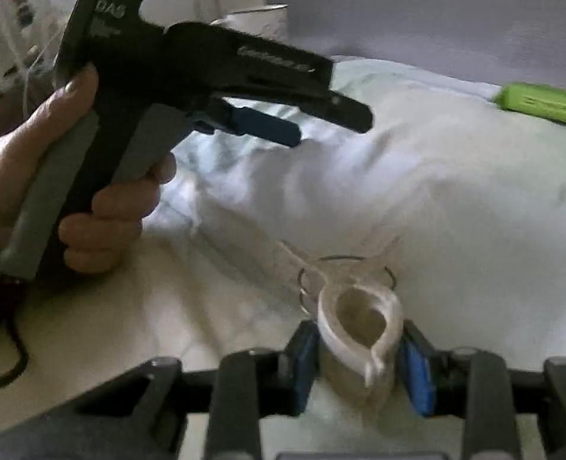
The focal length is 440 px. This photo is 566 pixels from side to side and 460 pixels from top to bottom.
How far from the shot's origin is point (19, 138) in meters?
0.175

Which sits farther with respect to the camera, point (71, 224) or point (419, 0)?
point (419, 0)

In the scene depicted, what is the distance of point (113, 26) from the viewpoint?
0.580ft

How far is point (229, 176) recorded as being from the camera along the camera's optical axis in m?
0.293

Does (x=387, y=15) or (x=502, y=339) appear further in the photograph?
(x=387, y=15)

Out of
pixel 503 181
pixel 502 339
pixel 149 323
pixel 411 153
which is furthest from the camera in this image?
pixel 411 153

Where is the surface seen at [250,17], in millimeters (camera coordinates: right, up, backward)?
(-52, 281, -540)

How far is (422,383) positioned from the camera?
10.1 centimetres

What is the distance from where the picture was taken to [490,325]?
0.158m

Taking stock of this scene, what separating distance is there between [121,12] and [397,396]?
19.9 cm

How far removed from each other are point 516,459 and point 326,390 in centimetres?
8.9

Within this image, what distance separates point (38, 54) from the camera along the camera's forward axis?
0.656m

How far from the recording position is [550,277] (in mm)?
174

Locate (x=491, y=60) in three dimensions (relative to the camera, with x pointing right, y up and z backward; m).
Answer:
(0.236, 0.202, -0.446)

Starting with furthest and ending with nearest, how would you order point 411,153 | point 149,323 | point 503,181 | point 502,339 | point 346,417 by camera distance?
1. point 411,153
2. point 503,181
3. point 149,323
4. point 502,339
5. point 346,417

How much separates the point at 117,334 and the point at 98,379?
25mm

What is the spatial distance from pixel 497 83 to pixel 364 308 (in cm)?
43.3

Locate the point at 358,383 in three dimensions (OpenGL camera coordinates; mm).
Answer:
(22, -47, -127)

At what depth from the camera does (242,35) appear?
0.182 m

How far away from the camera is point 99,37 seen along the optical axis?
0.574 ft

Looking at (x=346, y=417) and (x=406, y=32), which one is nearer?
(x=346, y=417)

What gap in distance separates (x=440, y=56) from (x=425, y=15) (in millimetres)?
58

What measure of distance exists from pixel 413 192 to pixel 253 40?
0.130 metres
